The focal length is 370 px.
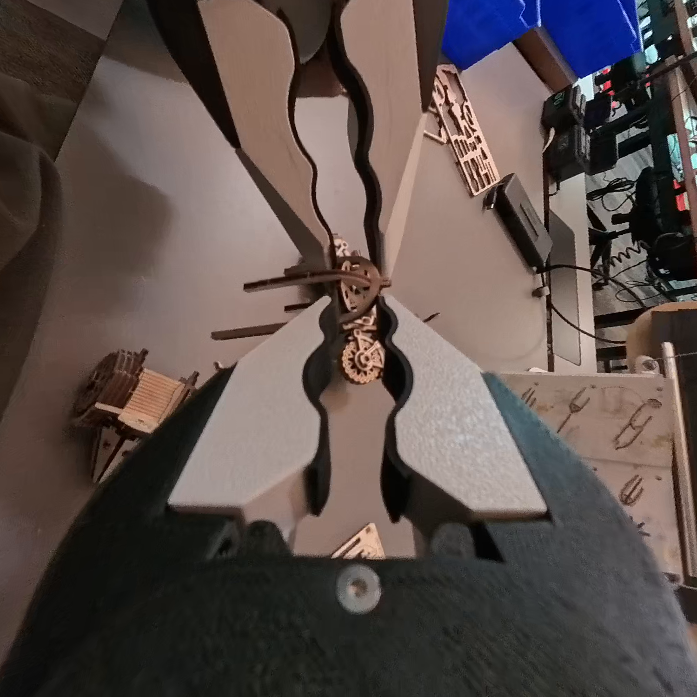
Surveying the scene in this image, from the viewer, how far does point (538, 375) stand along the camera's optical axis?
0.383 meters

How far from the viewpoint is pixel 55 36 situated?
654 millimetres

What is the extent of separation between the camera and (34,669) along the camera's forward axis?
0.049 metres

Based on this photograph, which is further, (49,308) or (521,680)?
(49,308)

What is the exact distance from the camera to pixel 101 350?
0.719 feet

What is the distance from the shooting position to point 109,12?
0.658 m

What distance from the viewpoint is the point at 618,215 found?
2126 mm

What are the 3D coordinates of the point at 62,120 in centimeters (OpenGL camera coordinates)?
(-16.9, 13.5, -22.0)

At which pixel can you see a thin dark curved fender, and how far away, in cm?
(348, 275), 14.2 cm

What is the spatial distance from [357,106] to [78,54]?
0.860 m

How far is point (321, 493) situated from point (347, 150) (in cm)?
35.2

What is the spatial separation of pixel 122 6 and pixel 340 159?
0.599 feet

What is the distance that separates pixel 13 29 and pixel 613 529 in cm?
99.8

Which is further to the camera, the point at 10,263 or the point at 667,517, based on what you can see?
the point at 667,517

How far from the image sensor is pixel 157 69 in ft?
0.833

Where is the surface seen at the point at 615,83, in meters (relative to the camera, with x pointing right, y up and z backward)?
(1.659, 1.642, -2.186)

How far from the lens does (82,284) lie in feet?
0.711
